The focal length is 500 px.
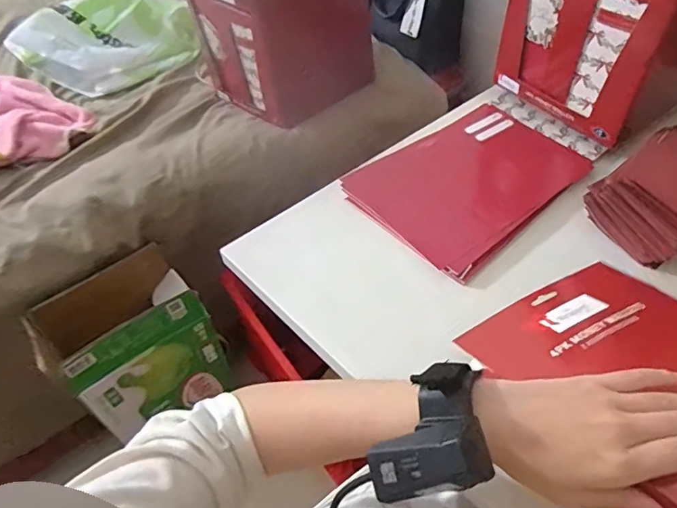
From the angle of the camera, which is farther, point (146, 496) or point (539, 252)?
point (539, 252)

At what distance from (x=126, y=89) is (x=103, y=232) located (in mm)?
382

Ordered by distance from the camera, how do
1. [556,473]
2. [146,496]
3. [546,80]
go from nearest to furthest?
1. [556,473]
2. [146,496]
3. [546,80]

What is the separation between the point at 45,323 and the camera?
2.352 ft

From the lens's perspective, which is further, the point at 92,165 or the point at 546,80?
the point at 92,165

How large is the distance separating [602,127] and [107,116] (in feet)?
2.643

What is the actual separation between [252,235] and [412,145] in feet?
0.766

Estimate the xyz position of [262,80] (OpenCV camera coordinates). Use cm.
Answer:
(-12.1, -29.2, 87.0)

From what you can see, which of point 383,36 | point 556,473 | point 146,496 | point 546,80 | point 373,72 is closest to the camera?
point 556,473

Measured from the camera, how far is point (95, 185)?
0.764 metres

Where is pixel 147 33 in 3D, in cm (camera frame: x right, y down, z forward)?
(-37.8, -44.6, 107.8)

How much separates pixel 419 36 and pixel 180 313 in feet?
2.393

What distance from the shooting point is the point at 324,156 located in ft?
2.797

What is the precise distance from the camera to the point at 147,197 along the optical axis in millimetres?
765

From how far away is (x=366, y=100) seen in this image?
0.913 m

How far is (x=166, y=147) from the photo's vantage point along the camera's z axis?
825 mm

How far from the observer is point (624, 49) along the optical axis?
51.5 centimetres

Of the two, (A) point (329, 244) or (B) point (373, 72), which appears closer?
(A) point (329, 244)

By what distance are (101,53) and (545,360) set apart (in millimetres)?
1005

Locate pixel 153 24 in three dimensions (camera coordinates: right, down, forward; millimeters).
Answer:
(-367, -467, 1084)

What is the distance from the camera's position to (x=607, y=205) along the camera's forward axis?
495 millimetres

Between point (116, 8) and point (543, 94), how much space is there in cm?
87.9

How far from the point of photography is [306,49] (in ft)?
2.878
